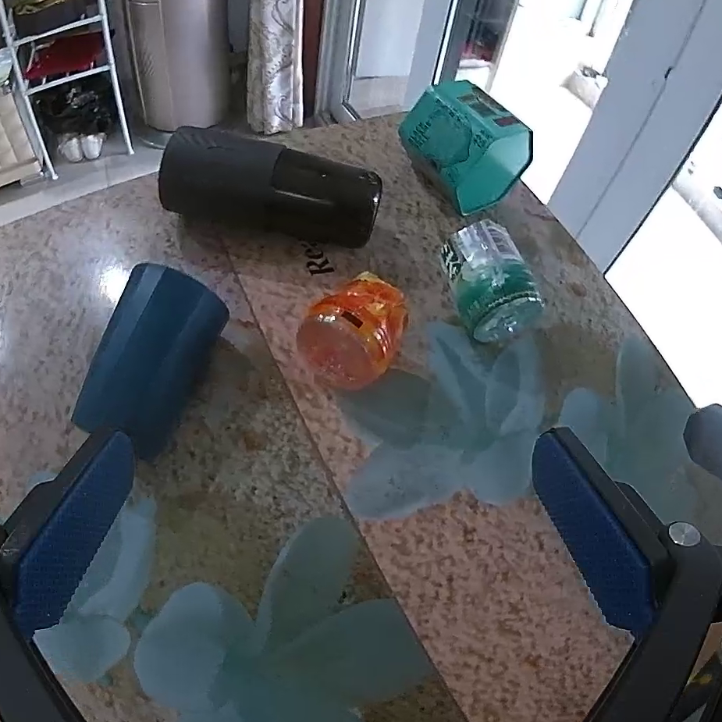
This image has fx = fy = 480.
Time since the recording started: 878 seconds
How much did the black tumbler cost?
I can't tell its price from the photo.
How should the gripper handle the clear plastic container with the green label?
Gently, without squeezing it hard.
What's the depth of the dark blue cup at (151, 357) in this frame, in cm? Answer in a sentence.
The distance from the camera to the dark blue cup at (151, 357) is 27.3 centimeters.
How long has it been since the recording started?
878 seconds
I'd like to know the width of the large black cup at (268, 186). Measure in cm. Answer in a sentence.
To grasp the large black cup at (268, 186), the gripper must open about 7.1 centimeters.
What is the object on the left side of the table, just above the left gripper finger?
A dark blue cup on its side.
